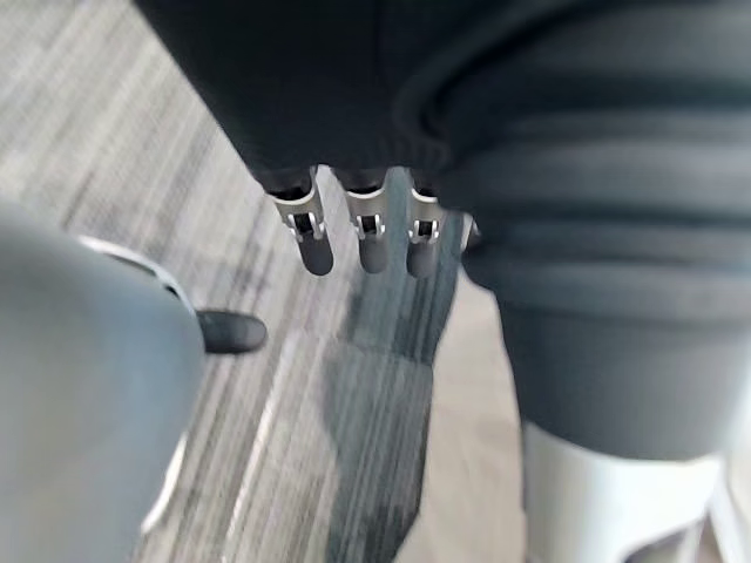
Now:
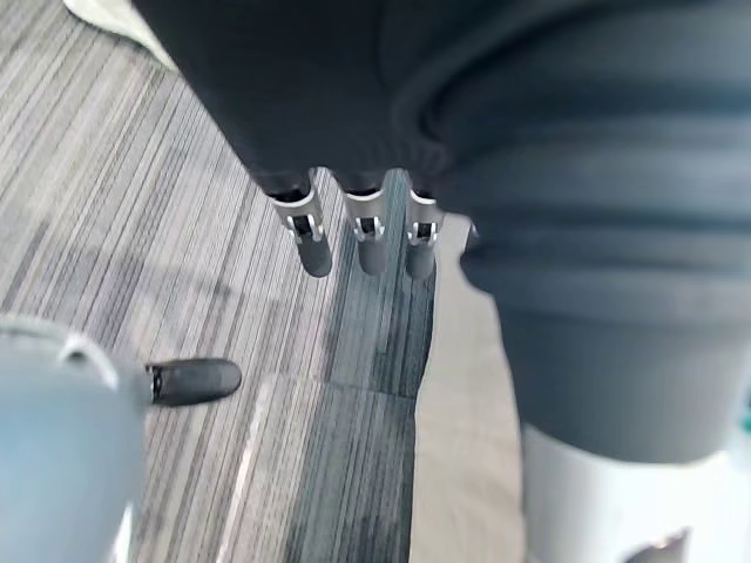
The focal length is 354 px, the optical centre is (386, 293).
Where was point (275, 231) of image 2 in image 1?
hidden
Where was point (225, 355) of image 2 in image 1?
[253, 310]
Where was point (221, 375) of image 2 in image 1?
[247, 328]
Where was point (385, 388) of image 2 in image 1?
[407, 353]
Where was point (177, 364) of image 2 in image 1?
[209, 313]
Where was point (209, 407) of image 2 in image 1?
[235, 358]
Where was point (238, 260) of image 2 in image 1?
[268, 219]
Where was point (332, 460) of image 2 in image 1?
[352, 418]
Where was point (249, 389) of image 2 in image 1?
[274, 344]
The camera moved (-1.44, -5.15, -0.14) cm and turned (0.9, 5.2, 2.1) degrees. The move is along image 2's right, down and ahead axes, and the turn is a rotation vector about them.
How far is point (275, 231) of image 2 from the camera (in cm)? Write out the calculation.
In image 1: hidden, so can't triangulate
Estimated depth ≈ 58.3 cm
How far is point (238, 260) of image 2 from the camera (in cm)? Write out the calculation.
In image 1: (268, 219)
Lens distortion: small
Corrected for the turn = (268, 219) rotated by (-0.9, -5.2, -2.1) degrees = (229, 227)
Disparity in y = 227 − 260 = -33 px
Pixels from centre = 227 − 293 = -66 px
Depth = (focal length × move down − pixels from centre × move ahead) ÷ disparity = (354 × (-5.15) − (-66) × (-0.14)) ÷ (-33) = (-1823.1 − 9.24) ÷ (-33) = -1832.34 ÷ (-33) = 55.5 cm
